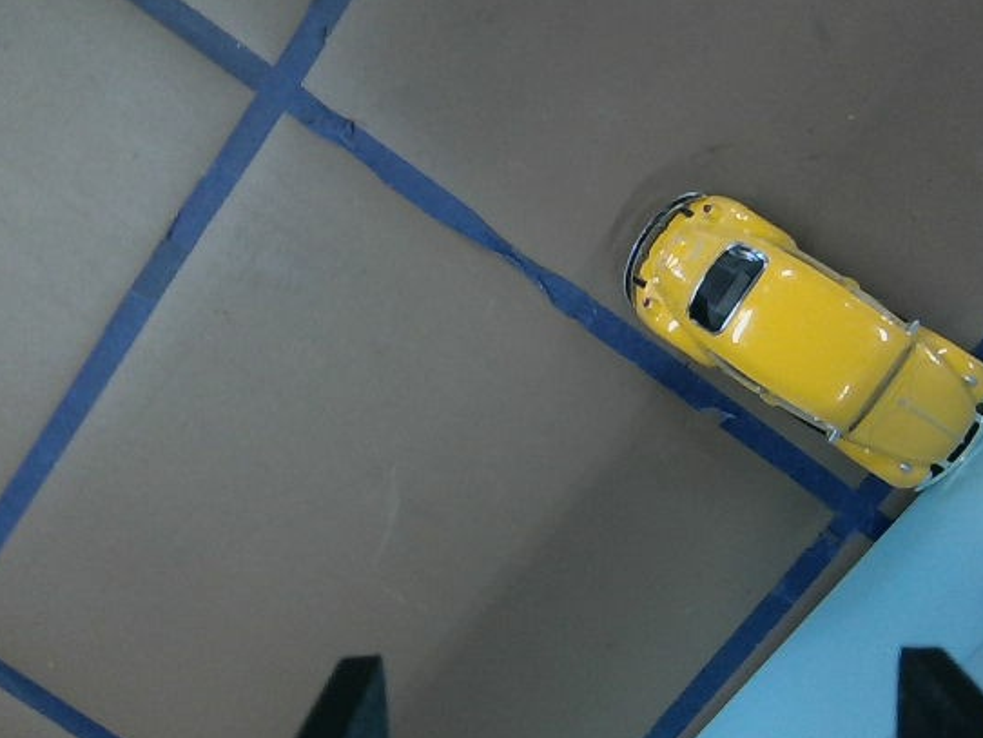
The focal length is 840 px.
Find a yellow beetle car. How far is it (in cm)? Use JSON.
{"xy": [720, 281], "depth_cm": 24.9}
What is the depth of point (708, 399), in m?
0.29
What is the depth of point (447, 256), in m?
0.28
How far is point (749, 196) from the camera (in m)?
0.27
